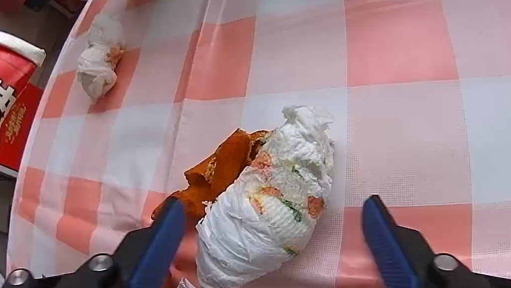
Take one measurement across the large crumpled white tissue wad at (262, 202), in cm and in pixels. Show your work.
Physical size ≈ 3.7 cm
Edge pixels: (235, 180), (309, 240)
Size in the image = √((309 − 235)² + (240 − 180)²) = 95 px
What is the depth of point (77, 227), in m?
0.189
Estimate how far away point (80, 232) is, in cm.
18.6
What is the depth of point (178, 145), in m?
0.171
